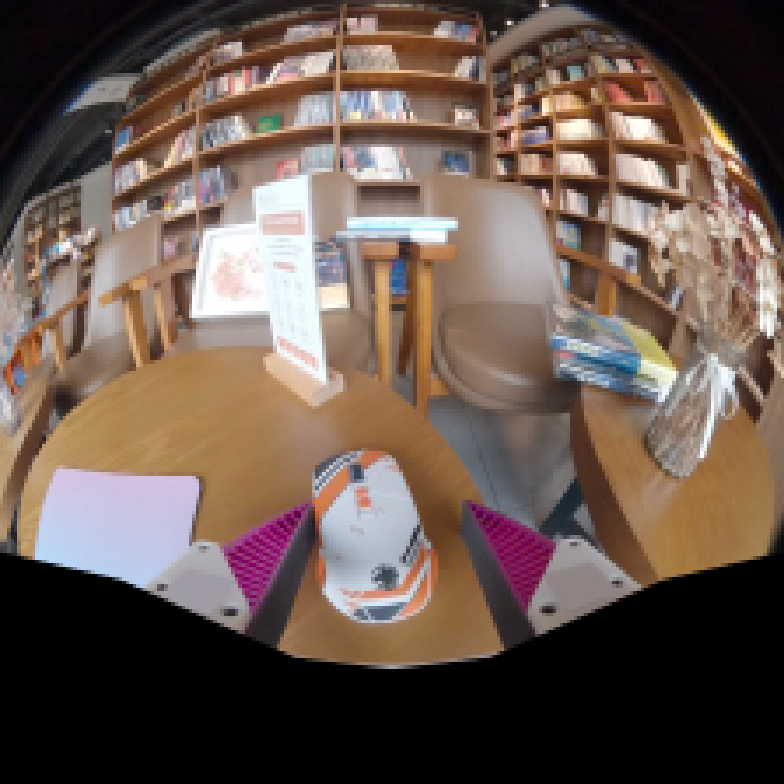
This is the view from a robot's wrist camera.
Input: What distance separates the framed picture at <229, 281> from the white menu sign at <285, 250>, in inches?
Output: The distance is about 24.8 inches.
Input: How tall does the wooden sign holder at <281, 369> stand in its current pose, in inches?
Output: I'd say 0.6 inches.
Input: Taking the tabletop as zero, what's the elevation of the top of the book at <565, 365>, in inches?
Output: It reaches 1.1 inches.
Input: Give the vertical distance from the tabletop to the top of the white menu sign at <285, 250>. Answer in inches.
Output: Its top is 7.9 inches up.
